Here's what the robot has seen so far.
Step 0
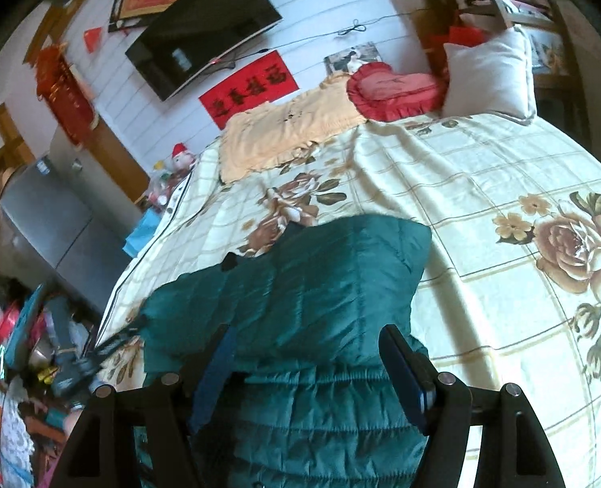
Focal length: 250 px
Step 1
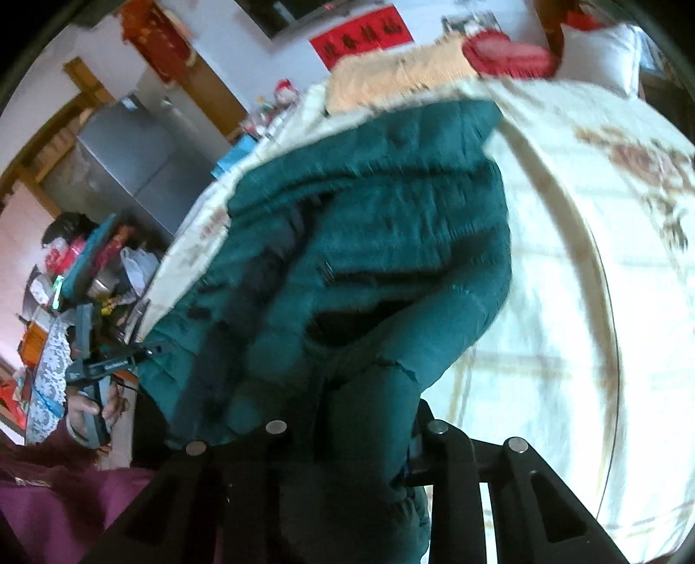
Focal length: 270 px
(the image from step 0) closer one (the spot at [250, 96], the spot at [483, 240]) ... the spot at [483, 240]
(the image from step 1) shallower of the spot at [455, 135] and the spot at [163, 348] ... the spot at [455, 135]
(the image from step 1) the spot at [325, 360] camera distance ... 181 mm
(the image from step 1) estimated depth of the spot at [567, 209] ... 163 mm
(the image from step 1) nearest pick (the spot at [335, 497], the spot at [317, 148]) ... the spot at [335, 497]
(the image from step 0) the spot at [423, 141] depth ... 469 mm
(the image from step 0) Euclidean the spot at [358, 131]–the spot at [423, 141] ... 352 mm
